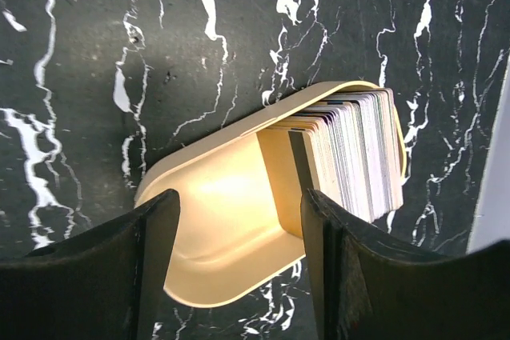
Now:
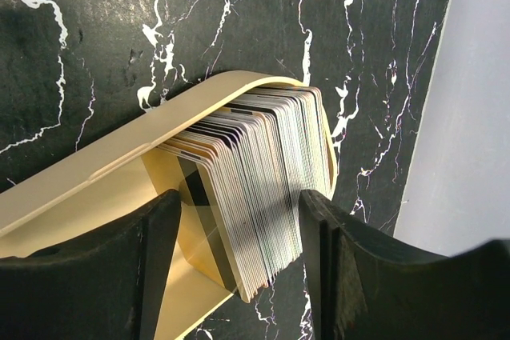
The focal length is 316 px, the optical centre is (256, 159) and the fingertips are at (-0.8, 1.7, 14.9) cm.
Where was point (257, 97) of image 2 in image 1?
[346, 95]
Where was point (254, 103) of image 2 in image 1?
[343, 98]
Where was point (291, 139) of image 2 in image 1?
[370, 123]
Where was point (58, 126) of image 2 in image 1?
[214, 112]
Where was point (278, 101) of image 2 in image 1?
[361, 96]
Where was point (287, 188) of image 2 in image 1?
[366, 161]
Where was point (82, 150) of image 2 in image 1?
[225, 128]
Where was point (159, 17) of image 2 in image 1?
[281, 45]
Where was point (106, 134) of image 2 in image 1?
[239, 119]
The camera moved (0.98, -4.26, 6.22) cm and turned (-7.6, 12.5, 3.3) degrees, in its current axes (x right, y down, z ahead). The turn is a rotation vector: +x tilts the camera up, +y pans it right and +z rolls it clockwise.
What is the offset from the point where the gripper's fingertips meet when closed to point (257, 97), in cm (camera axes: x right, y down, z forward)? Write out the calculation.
In image 1: (346, 95)
Lens distortion: small
With the camera's turn undone = (346, 95) rotated by (7.6, -12.5, -3.3) degrees = (272, 50)
Shift in y = 50 − 97 = -47 px
Pixels from centre = 50 − 159 = -109 px
Depth = (focal length × move down − pixels from centre × move ahead) / shift = (316 × (-4.26) − (-109) × 6.22) / (-47) = (-1346.16 − (-677.98)) / (-47) = -668.18 / (-47) = 14.2 cm
Right of the camera = (x − centre x) × depth / focal length = (257 − 256) × 14.2 / 316 = 0.0 cm
Down from the camera = (y − centre y) × depth / focal length = (97 − 159) × 14.2 / 316 = -2.8 cm
From the fingertips = (right, down, depth) − fingertips = (0.0, -2.8, 14.2) − (-0.8, 1.7, 14.9) = (0.8, -4.5, -0.7) cm
Would closing now pinch that exact spot? no
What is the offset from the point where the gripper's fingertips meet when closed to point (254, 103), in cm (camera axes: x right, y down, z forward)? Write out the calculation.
In image 1: (343, 98)
Lens distortion: small
With the camera's turn undone = (343, 98) rotated by (7.6, -12.5, -3.3) degrees = (269, 53)
Shift in y = 53 − 103 = -50 px
Pixels from centre = 53 − 159 = -106 px
Depth = (focal length × move down − pixels from centre × move ahead) / shift = (316 × (-4.26) − (-106) × 6.22) / (-50) = (-1346.16 − (-659.32)) / (-50) = -686.84 / (-50) = 13.7 cm
Right of the camera = (x − centre x) × depth / focal length = (254 − 256) × 13.7 / 316 = -0.1 cm
Down from the camera = (y − centre y) × depth / focal length = (103 − 159) × 13.7 / 316 = -2.4 cm
From the fingertips = (right, down, depth) − fingertips = (-0.1, -2.4, 13.7) − (-0.8, 1.7, 14.9) = (0.7, -4.1, -1.2) cm
Would closing now pinch that exact spot? no
